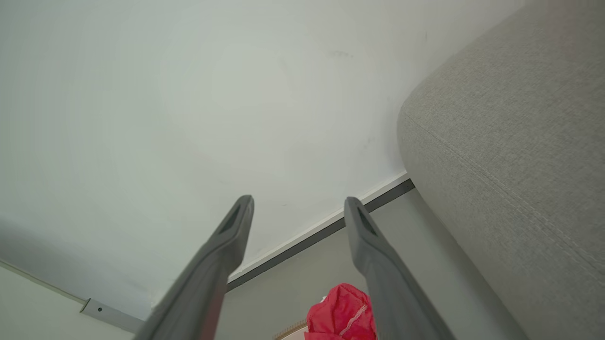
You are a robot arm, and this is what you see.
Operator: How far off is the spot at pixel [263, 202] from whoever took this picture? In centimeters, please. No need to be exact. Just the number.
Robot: 69
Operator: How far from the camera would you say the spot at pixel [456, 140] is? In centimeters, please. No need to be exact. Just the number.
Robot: 27
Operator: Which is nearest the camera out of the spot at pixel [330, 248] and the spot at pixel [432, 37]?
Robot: spot at pixel [432, 37]
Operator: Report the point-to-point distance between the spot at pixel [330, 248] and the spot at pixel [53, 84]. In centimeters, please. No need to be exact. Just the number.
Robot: 81
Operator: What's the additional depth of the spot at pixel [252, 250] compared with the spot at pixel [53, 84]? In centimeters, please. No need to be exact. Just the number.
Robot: 33
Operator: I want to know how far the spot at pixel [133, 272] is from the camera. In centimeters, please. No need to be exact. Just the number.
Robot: 84
